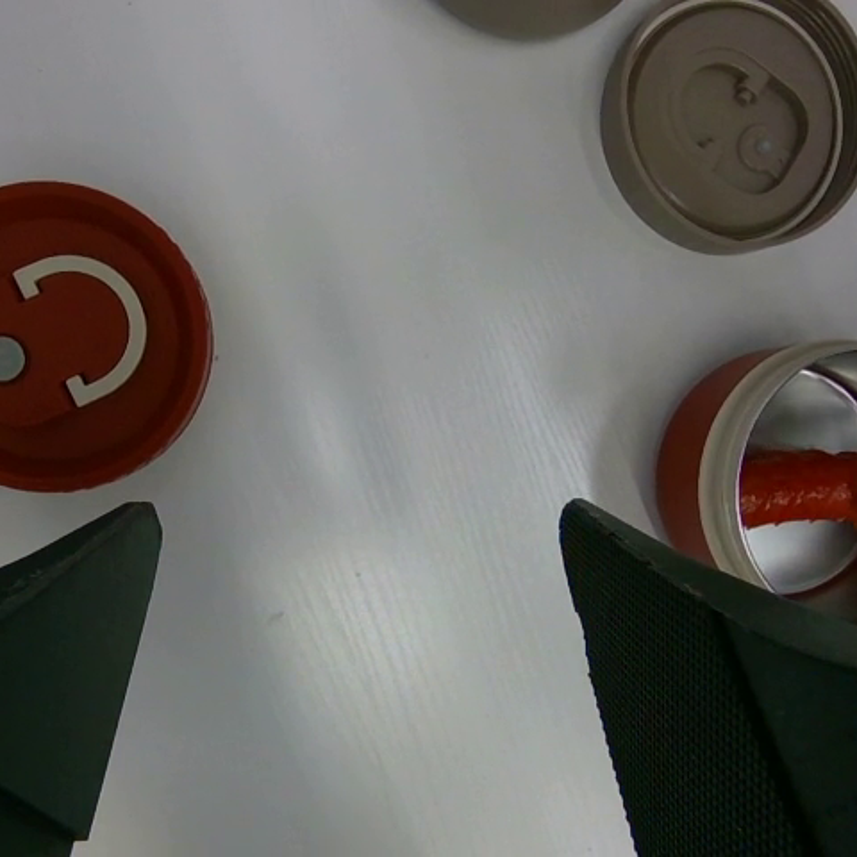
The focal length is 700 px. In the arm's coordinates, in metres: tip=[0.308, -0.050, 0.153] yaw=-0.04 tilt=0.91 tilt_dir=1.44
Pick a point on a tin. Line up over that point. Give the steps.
Tin: at (697, 468)
Where the gripper would land: (316, 488)
Error right in the picture ~ 0.145 m
Error up in the picture ~ 0.008 m
Picture right, in the arm's axes = (cos(yaw), sin(yaw)) = (cos(-0.04), sin(-0.04)) = (0.999, -0.040)
Picture up, in the arm's axes = (-sin(yaw), cos(yaw)) = (0.040, 0.999)
Move = error right * picture right + error up * picture up = 0.145 * (0.999, -0.040) + 0.008 * (0.040, 0.999) = (0.145, 0.002) m
Goal = tip + move = (0.308, -0.050) + (0.145, 0.002) = (0.453, -0.048) m
Length of the move = sqrt(0.145**2 + 0.002**2) = 0.145 m
Already lined up (within 0.02 m)? 0.145 >= 0.02, so no
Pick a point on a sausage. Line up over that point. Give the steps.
Sausage: at (804, 488)
Where the gripper would land: (316, 488)
Error right in the picture ~ 0.192 m
Error up in the picture ~ 0.000 m
Picture right, in the arm's axes = (cos(yaw), sin(yaw)) = (cos(-0.04), sin(-0.04)) = (0.999, -0.040)
Picture up, in the arm's axes = (-sin(yaw), cos(yaw)) = (0.040, 0.999)
Move = error right * picture right + error up * picture up = 0.192 * (0.999, -0.040) + 0.000 * (0.040, 0.999) = (0.192, -0.008) m
Goal = tip + move = (0.308, -0.050) + (0.192, -0.008) = (0.500, -0.058) m
Length of the move = sqrt(0.192**2 + (-0.008)**2) = 0.192 m
Already lined up (within 0.02 m)? 0.192 >= 0.02, so no
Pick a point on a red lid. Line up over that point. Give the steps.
Red lid: at (47, 357)
Where the gripper would land: (316, 488)
Error right in the picture ~ -0.099 m
Error up in the picture ~ 0.049 m
Picture right, in the arm's axes = (cos(yaw), sin(yaw)) = (cos(-0.04), sin(-0.04)) = (0.999, -0.040)
Picture up, in the arm's axes = (-sin(yaw), cos(yaw)) = (0.040, 0.999)
Move = error right * picture right + error up * picture up = -0.099 * (0.999, -0.040) + 0.049 * (0.040, 0.999) = (-0.097, 0.053) m
Goal = tip + move = (0.308, -0.050) + (-0.097, 0.053) = (0.211, 0.003) m
Length of the move = sqrt((-0.097)**2 + 0.053**2) = 0.111 m
Already lined up (within 0.02 m)? 0.111 >= 0.02, so no
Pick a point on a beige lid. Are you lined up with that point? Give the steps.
Beige lid: at (736, 122)
Where the gripper would land: (316, 488)
Error right in the picture ~ 0.184 m
Error up in the picture ~ 0.158 m
Picture right, in the arm's axes = (cos(yaw), sin(yaw)) = (cos(-0.04), sin(-0.04)) = (0.999, -0.040)
Picture up, in the arm's axes = (-sin(yaw), cos(yaw)) = (0.040, 0.999)
Move = error right * picture right + error up * picture up = 0.184 * (0.999, -0.040) + 0.158 * (0.040, 0.999) = (0.190, 0.150) m
Goal = tip + move = (0.308, -0.050) + (0.190, 0.150) = (0.498, 0.100) m
Length of the move = sqrt(0.190**2 + 0.150**2) = 0.242 m
Lined up (within 0.02 m)? 0.242 >= 0.02, so no
